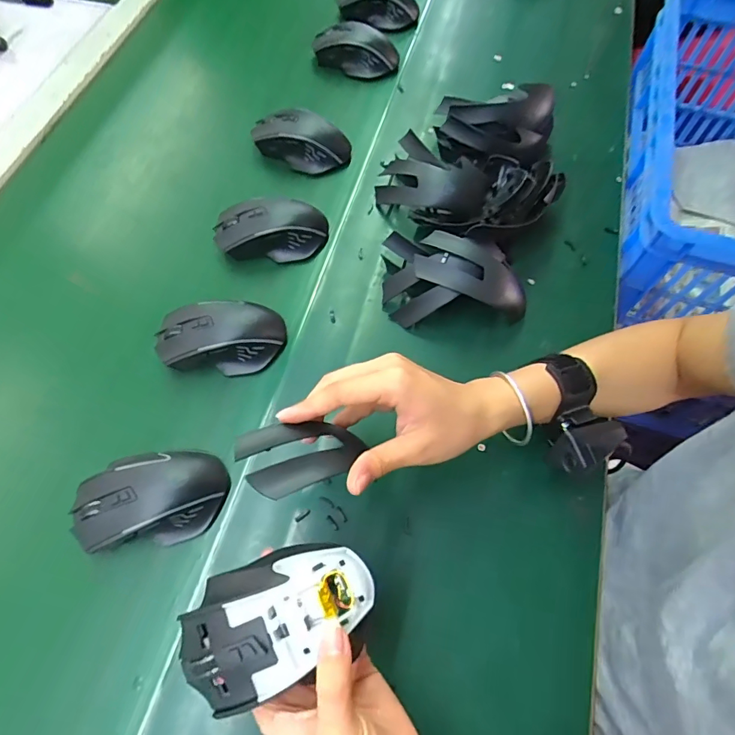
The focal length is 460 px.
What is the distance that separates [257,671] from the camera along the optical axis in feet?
0.82

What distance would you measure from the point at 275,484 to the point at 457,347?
0.828ft

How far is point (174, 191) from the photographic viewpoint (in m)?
0.57

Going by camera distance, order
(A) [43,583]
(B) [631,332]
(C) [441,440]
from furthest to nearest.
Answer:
1. (A) [43,583]
2. (B) [631,332]
3. (C) [441,440]

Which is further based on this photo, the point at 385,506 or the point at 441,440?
the point at 385,506

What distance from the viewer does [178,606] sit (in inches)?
33.27

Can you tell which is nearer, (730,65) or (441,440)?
(441,440)

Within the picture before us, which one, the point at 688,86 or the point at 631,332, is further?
the point at 688,86

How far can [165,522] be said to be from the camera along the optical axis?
1.180 feet

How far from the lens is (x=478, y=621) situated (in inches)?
14.25

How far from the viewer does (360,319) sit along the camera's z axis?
0.46 metres

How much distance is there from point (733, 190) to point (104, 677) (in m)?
1.27

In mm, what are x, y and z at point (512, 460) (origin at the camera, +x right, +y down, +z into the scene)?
(124, 79, 393)

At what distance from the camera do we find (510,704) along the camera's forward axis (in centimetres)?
32.9

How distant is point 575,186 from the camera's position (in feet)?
1.70

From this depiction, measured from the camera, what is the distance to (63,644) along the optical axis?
0.73 meters

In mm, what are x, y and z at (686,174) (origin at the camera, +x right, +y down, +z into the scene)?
(522, -315, 751)

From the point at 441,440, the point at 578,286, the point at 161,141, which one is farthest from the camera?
the point at 161,141

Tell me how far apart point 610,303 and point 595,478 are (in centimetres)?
18.2

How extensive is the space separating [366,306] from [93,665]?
75.0cm

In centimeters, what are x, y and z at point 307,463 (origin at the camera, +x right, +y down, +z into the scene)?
(-3.7, 5.9, 28.2)

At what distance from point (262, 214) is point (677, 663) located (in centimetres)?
48.7

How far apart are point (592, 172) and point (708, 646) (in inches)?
18.87
